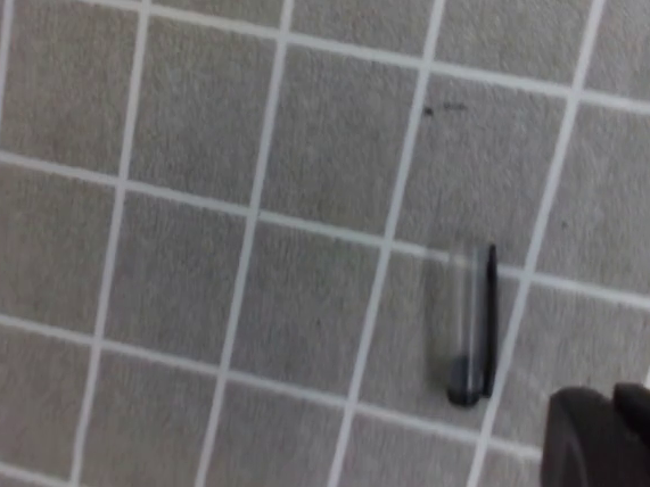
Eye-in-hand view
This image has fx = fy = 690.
The distance between the lens and point x=237, y=447 is 208 mm.
By my estimate, the cap at x=469, y=327 is 193 mm from the camera.
The distance from the camera to point x=503, y=410 is 194 mm.
Taking depth into account, the cap at x=469, y=327 and point x=491, y=320 are 6 mm apart.
Of the pair point x=491, y=320 and point x=598, y=407, the one farther out is point x=491, y=320.
Measured from the camera, point x=260, y=442 is 207 mm away.
